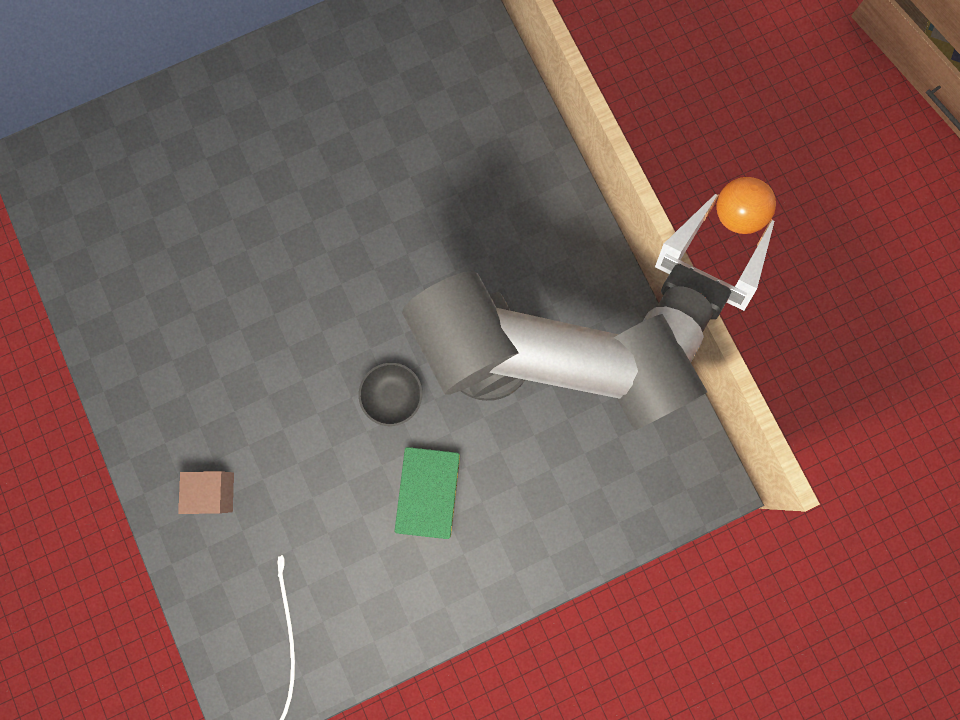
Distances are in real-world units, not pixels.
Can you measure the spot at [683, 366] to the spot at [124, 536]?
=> Approx. 145.6 cm
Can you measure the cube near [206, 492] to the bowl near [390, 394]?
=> Approx. 26.7 cm
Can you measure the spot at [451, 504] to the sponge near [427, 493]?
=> Approx. 3.4 cm
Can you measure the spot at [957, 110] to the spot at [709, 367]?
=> Approx. 132.7 cm
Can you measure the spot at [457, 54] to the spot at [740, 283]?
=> Approx. 54.5 cm
